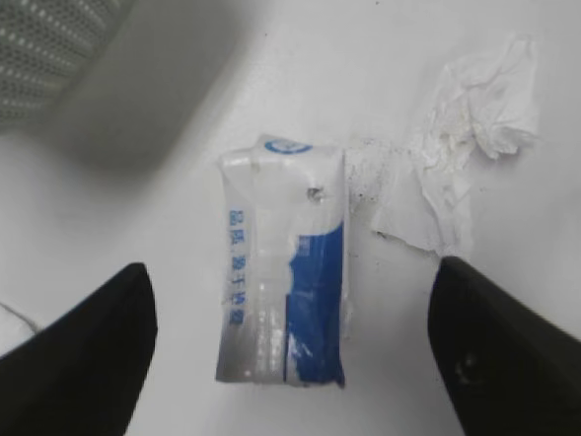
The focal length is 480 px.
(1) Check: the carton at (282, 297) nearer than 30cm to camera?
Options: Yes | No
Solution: Yes
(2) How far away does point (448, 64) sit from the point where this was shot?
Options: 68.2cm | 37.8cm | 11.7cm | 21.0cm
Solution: 21.0cm
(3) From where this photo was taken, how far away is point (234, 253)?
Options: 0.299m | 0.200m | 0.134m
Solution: 0.134m
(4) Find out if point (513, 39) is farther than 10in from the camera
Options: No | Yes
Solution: No
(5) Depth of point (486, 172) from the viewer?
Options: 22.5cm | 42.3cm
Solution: 22.5cm
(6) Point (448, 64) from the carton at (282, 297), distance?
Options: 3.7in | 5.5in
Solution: 5.5in
